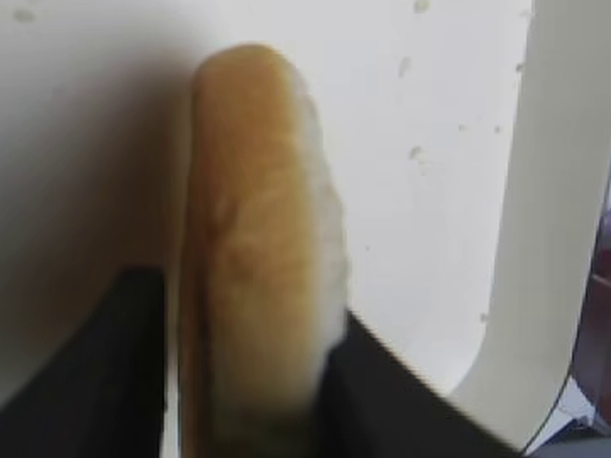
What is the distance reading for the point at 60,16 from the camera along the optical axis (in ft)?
0.41

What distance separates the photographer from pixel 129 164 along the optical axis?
0.15 meters

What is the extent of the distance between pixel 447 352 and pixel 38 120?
0.17 m

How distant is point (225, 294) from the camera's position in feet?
0.29

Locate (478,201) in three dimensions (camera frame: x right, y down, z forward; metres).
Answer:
(0.048, -0.008, 0.238)

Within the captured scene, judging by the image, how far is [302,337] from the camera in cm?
9.1

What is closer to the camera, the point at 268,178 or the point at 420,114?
the point at 268,178

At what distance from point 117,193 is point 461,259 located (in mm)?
125

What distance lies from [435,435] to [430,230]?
152mm

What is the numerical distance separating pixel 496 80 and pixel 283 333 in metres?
0.15

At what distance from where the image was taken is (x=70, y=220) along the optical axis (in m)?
0.14

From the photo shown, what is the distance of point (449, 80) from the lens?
204mm

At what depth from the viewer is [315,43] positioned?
166 millimetres

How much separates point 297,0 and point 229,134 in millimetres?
69

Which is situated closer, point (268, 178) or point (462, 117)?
point (268, 178)

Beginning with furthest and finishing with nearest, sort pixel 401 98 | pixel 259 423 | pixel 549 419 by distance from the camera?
pixel 549 419
pixel 401 98
pixel 259 423

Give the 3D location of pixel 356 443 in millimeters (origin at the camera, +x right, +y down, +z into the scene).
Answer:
(4, 19, 77)

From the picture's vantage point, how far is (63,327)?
0.500 feet

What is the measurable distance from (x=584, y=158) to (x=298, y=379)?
0.526ft

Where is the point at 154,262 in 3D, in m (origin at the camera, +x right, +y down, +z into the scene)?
(-0.029, 0.007, 0.161)

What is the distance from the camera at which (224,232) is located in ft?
0.30

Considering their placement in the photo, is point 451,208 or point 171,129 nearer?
point 171,129

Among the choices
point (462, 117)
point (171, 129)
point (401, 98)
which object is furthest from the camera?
point (462, 117)
